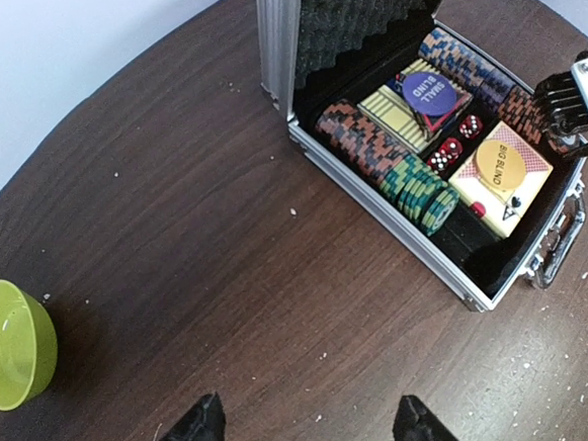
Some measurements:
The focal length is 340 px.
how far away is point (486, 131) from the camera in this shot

I'd say 0.27 m.

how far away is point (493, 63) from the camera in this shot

I'd say 0.27 m.

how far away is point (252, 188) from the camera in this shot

I'd say 0.28 m.

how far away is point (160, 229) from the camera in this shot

I'd say 0.28 m.

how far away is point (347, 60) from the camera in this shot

I'd say 0.27 m.

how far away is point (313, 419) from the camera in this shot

I'd say 0.22 m.

